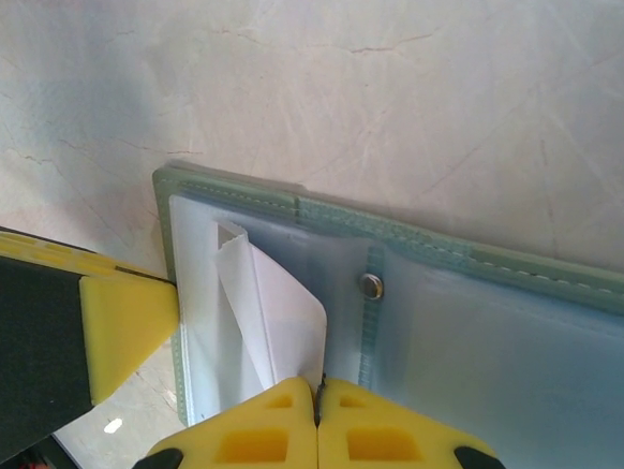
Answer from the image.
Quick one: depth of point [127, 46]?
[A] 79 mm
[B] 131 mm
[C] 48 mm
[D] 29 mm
B
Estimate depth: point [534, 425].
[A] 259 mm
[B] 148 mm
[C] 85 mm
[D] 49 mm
C
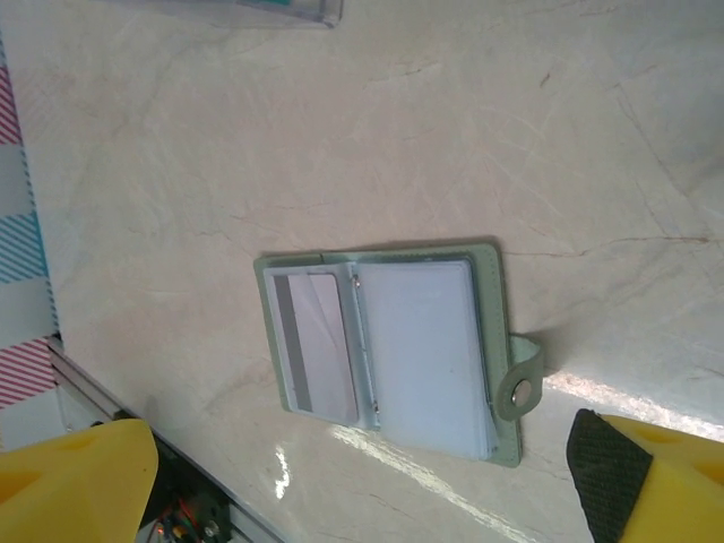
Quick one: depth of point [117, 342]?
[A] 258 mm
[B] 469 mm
B
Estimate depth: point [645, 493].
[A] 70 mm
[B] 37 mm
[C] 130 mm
A
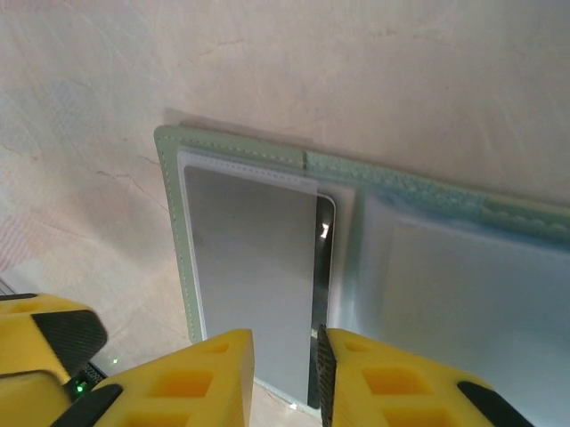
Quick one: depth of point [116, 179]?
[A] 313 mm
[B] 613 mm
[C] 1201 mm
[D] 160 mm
D
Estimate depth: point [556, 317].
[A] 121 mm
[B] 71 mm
B
